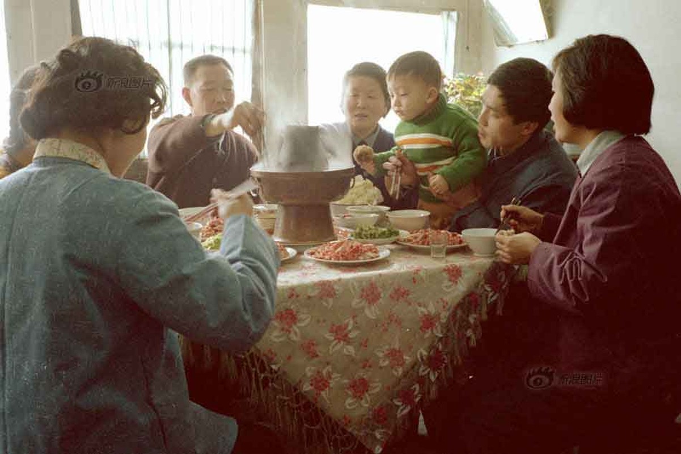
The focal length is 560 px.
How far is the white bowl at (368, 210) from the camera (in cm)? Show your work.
Edge pixels: (346, 208), (390, 210)
Physical size: about 18.8 cm
Size in pixels = sqrt((390 - 346)^2 + (210 - 208)^2) = 44 px
Depth = focal length * physical size / size in pixels = 560 * 18.8 / 44 = 239.3 cm
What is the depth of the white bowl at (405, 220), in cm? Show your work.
Edge pixels: (386, 215), (429, 215)
Physical size: about 17.3 cm
Size in pixels = 429 - 386 = 43 px
Depth = focal length * physical size / size in pixels = 560 * 17.3 / 43 = 225.3 cm
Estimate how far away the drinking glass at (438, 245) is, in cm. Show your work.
Edge pixels: (439, 230), (438, 258)
Physical size: about 9.6 cm
Size in pixels = sqrt((439 - 438)^2 + (258 - 230)^2) = 28 px
Depth = focal length * physical size / size in pixels = 560 * 9.6 / 28 = 192.0 cm
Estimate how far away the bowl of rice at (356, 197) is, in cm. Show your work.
Edge pixels: (330, 208), (381, 192)
Physical size: about 25.4 cm
Size in pixels = sqrt((381 - 330)^2 + (208 - 192)^2) = 53 px
Depth = focal length * physical size / size in pixels = 560 * 25.4 / 53 = 268.4 cm
